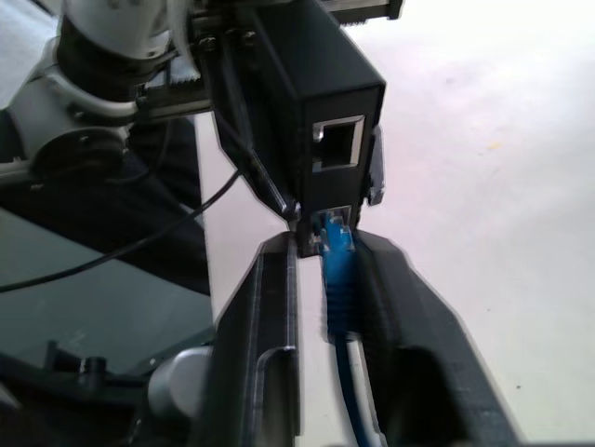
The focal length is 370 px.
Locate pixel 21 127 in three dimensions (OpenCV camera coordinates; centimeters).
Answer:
(-15.9, -5.6, 21.3)

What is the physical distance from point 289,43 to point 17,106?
0.673 ft

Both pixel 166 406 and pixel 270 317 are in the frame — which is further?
pixel 166 406

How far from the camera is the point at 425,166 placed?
10.65 inches

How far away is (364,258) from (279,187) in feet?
0.10

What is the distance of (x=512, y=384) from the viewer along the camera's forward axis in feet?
0.58

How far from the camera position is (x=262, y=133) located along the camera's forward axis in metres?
0.10

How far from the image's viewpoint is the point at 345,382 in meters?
0.08

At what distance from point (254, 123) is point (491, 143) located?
218 millimetres

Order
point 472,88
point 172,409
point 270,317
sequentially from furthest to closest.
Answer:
point 172,409 → point 472,88 → point 270,317

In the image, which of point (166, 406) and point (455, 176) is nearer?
point (455, 176)

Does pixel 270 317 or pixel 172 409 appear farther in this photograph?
pixel 172 409

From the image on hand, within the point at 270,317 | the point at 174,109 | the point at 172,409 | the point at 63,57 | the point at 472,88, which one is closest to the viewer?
the point at 270,317

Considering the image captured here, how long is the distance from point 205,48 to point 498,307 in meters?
0.19

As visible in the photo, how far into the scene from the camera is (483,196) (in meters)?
0.24

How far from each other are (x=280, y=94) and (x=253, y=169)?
0.072ft

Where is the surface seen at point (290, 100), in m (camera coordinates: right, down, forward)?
(-0.001, -0.028, 0.082)

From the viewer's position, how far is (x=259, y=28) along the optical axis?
0.09 m

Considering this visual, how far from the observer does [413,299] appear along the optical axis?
6.8cm

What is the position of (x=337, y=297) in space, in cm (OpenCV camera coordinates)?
(1.0, 1.7, 8.3)

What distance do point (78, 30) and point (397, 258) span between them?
0.20 metres

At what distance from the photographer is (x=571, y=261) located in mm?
194

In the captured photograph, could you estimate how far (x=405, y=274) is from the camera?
0.07 metres
